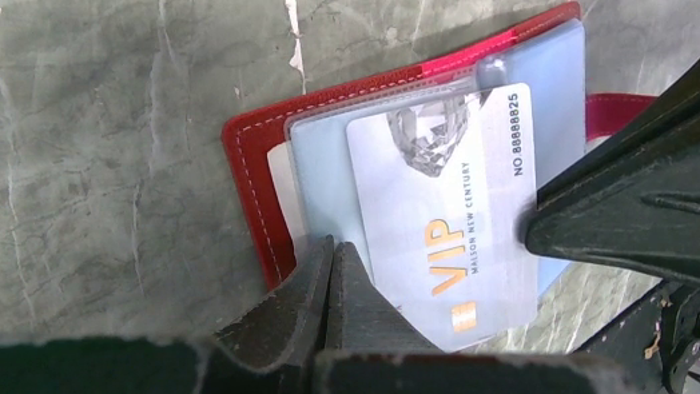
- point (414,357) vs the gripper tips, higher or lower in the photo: lower
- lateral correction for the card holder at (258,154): left
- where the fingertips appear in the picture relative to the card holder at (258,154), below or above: below
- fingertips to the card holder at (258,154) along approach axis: 11 mm
